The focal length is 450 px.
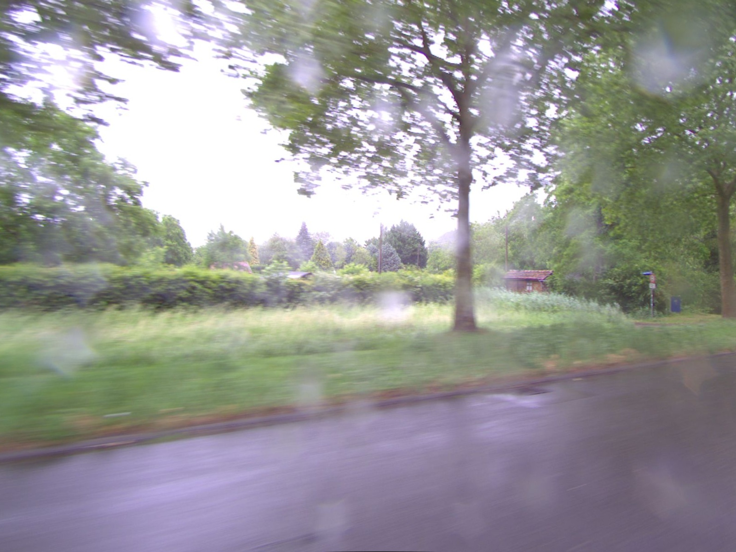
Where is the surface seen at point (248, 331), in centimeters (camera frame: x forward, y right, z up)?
(1599, -416, -186)

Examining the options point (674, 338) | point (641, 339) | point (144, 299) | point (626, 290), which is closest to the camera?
point (641, 339)

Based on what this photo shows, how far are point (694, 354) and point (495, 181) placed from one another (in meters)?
8.41

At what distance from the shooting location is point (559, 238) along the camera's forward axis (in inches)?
1435

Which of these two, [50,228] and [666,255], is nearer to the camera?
[50,228]

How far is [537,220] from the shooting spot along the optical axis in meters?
38.0

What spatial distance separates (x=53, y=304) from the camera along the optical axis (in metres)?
18.4

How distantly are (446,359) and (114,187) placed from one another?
24.4m

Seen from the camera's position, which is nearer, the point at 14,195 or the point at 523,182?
the point at 523,182

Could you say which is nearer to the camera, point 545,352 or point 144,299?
point 545,352

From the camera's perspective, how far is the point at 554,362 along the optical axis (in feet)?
24.7

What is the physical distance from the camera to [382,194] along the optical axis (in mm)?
15970

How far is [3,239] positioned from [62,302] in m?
4.73

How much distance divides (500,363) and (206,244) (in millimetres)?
43683

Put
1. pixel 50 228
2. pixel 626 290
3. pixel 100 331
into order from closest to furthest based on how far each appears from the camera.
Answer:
pixel 100 331
pixel 50 228
pixel 626 290

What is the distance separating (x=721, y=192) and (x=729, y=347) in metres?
11.7

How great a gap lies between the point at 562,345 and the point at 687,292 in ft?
114

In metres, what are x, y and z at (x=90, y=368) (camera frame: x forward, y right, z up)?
(12.23, -7.33, -2.34)

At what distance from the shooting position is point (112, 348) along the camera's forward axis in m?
13.2

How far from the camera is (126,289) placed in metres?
19.7

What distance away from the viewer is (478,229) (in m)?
71.8

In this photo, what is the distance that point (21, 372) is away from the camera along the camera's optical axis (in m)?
11.6

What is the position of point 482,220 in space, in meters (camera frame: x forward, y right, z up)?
(76.68, 19.54, 9.09)
